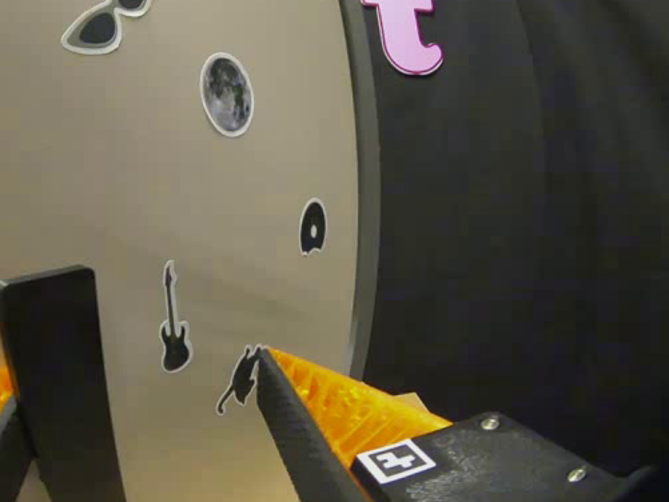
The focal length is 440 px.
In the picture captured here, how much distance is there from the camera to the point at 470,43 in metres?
0.911

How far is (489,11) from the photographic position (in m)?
0.904

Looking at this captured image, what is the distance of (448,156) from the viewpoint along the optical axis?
94.5cm

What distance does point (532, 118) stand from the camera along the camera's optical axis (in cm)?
95.9

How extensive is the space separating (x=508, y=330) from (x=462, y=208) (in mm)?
382

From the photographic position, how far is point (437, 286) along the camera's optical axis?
996 mm

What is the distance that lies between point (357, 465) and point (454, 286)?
954 millimetres

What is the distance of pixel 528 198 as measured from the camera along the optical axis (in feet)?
3.252

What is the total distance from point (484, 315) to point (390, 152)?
502 mm

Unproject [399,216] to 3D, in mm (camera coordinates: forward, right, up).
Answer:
(949, 145, 78)

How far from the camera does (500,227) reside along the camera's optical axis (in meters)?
0.995

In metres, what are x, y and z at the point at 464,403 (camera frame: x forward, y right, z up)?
(1.085, 0.387, -0.467)

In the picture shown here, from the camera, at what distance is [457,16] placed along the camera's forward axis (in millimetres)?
895

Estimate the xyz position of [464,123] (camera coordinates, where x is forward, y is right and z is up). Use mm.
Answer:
(938, 315, 304)

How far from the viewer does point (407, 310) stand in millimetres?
996

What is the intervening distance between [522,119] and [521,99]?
5.4 cm

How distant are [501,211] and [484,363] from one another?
0.427 m
